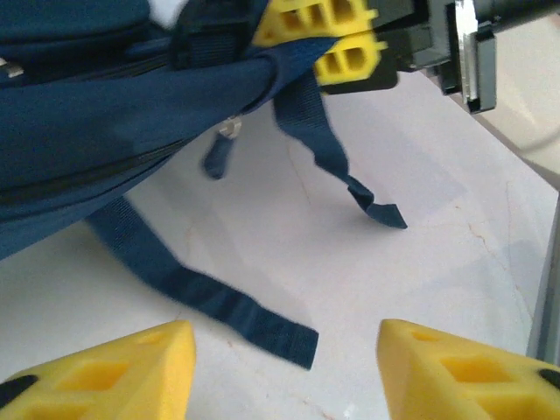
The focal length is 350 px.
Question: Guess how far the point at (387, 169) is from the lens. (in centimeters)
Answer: About 34.3 cm.

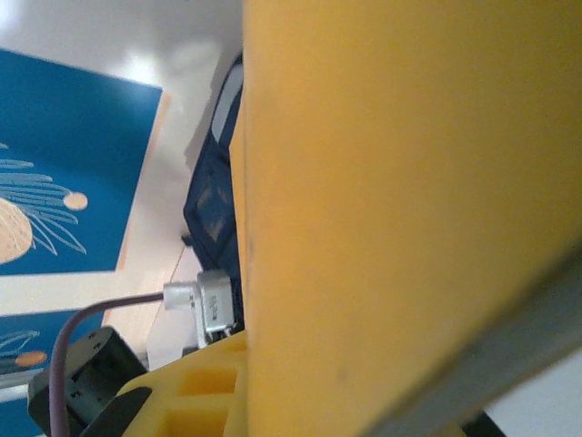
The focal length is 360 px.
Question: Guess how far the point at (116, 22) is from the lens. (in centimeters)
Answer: About 43.1 cm.

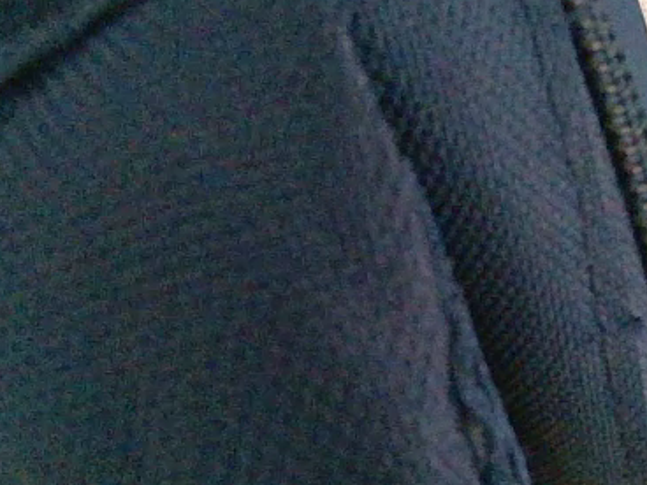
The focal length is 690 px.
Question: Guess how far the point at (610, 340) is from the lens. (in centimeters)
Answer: About 6.6 cm.

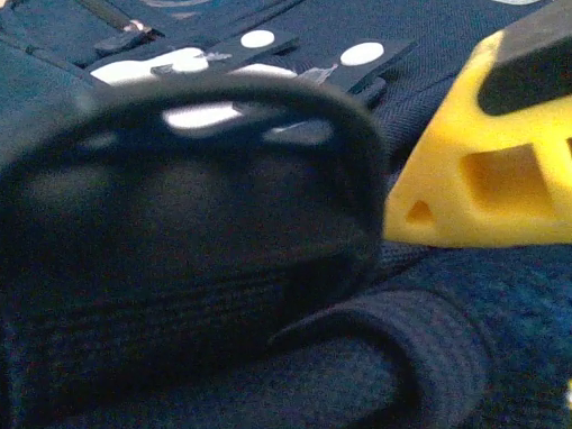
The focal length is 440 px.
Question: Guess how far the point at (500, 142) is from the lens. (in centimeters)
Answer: About 5.2 cm.

